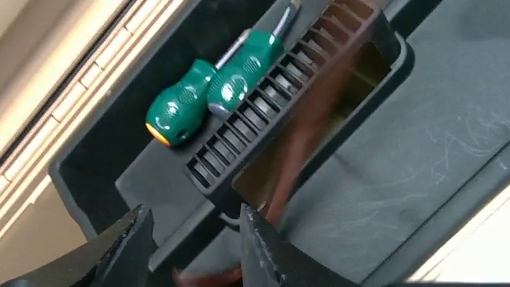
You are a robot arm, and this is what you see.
**Say how far the tool tip is from the toolbox near (x=430, y=134).**
13.6 cm

